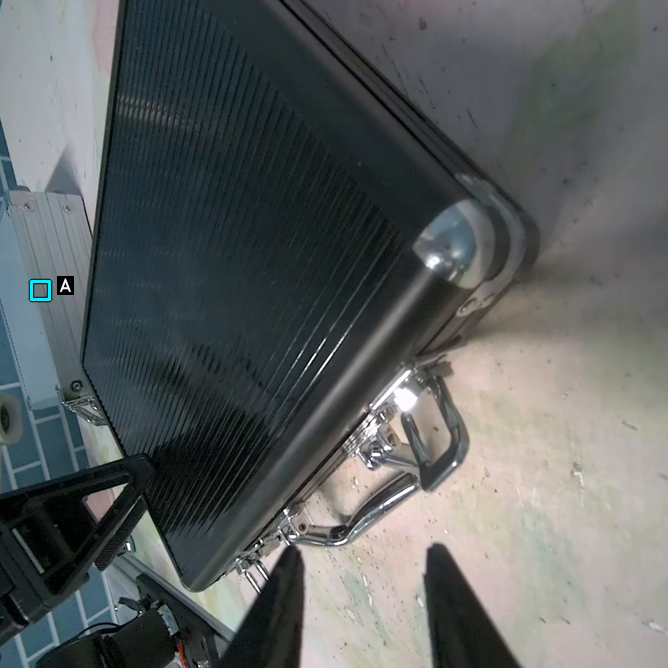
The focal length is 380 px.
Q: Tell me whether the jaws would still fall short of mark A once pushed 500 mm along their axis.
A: no
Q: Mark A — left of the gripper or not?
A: yes
